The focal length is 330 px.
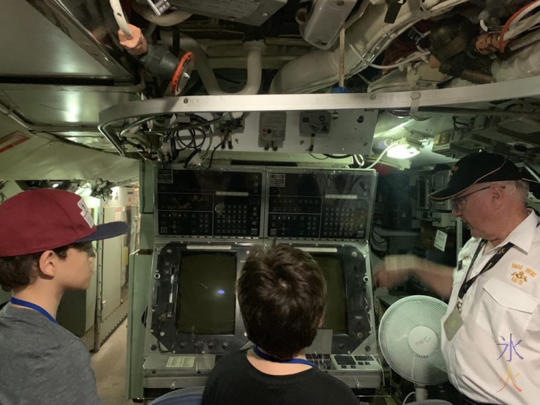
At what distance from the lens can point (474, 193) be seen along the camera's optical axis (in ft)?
5.35

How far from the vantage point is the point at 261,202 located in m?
2.26

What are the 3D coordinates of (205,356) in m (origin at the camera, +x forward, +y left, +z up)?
(2.03, 0.40, -0.95)

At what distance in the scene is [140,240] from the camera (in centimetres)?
251

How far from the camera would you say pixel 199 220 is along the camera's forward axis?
7.37ft

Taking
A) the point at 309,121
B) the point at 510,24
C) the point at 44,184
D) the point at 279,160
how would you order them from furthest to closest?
the point at 44,184 → the point at 279,160 → the point at 309,121 → the point at 510,24

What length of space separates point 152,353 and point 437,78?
2146 mm

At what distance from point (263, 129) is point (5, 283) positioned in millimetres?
1410

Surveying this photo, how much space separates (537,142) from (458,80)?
65 centimetres

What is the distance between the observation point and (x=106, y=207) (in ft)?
14.9

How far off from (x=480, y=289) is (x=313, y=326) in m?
1.01

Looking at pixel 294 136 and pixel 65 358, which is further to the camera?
pixel 294 136

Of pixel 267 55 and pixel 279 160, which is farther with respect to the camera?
pixel 279 160

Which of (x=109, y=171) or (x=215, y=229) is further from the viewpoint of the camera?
(x=109, y=171)

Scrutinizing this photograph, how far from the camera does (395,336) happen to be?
1868 mm

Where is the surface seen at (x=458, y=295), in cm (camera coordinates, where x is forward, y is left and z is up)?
(171, -99, -49)

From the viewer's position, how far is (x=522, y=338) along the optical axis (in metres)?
1.39

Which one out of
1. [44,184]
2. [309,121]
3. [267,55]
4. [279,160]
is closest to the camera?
[267,55]

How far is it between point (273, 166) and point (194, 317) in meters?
1.14

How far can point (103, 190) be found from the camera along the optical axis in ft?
14.1

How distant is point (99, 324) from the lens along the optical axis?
4605 millimetres

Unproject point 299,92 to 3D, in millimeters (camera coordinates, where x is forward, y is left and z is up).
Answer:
(1644, -148, 553)

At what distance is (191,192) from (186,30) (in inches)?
41.2
